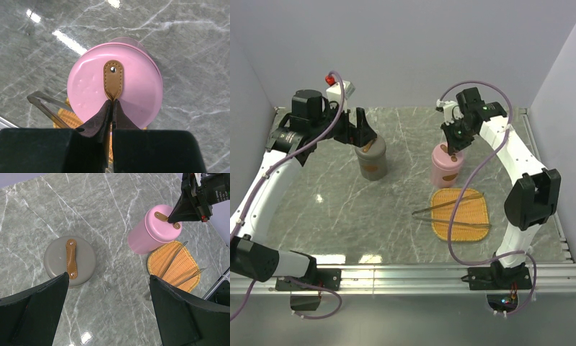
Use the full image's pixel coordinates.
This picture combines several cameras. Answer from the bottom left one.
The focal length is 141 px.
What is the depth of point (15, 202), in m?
0.434
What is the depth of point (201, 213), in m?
0.296
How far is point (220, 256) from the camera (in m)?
0.641
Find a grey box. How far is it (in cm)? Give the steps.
Pixel: (57, 259)
Edges: (46, 249), (94, 271)
Apparent span = √((94 - 46)² + (271 - 249)²) = 53 px
Physical span ≈ 10.4 cm
Distance = focal length × physical span / apparent span = 141 × 10.4 / 53 = 27.7 cm
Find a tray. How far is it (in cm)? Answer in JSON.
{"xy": [158, 257], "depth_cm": 52.0}
